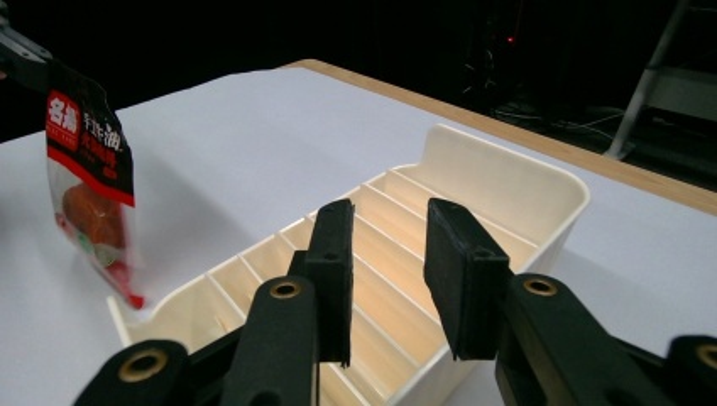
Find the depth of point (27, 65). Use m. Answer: The depth is 0.24 metres.
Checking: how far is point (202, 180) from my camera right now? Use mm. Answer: It's about 396 millimetres away.
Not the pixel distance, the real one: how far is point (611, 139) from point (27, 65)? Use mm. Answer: My estimate is 1972 millimetres.
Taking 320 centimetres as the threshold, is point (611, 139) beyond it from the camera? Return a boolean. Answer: False
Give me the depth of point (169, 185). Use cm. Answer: 39 centimetres from the camera.
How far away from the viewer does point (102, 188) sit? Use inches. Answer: About 10 inches from the camera.
